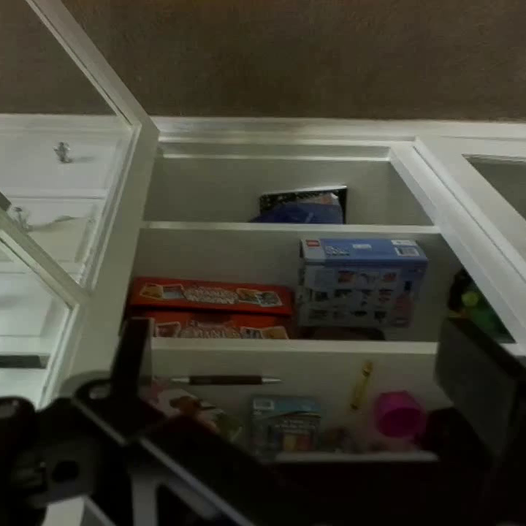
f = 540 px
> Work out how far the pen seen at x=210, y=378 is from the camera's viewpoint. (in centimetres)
approximately 67.7 cm
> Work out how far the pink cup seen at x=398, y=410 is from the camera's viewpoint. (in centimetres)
approximately 66.4 cm
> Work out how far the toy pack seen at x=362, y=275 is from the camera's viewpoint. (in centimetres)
approximately 87.3 cm
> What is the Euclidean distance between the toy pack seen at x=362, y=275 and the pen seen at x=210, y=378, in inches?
approximately 13.6 in
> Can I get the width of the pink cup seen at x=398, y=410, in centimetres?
approximately 5.9 cm
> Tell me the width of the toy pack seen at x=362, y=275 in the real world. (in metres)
approximately 0.199 m
